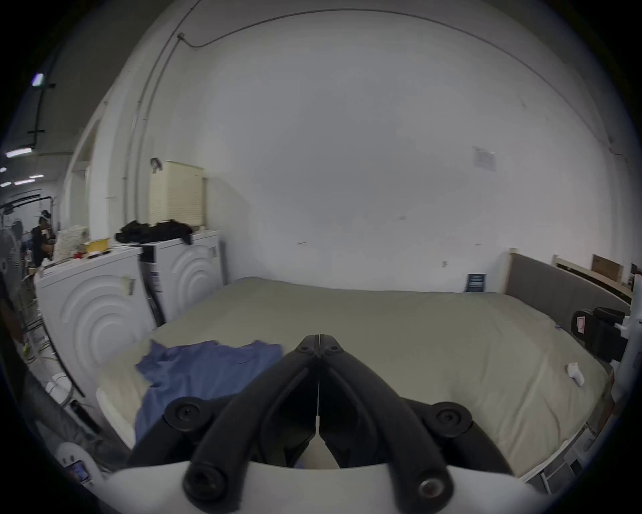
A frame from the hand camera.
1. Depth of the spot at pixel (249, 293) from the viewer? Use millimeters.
Around 1010 mm.
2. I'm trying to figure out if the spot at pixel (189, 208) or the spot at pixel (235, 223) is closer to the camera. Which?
The spot at pixel (189, 208).
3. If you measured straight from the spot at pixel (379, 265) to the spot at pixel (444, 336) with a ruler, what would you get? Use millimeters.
Around 652 mm.
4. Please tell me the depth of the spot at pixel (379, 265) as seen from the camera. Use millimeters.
Around 1196 mm.
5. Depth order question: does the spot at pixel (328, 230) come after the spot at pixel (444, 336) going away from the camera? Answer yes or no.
Yes.
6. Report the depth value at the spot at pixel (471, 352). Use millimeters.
Around 483 mm.
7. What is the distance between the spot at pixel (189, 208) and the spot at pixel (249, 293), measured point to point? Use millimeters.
Around 717 mm.
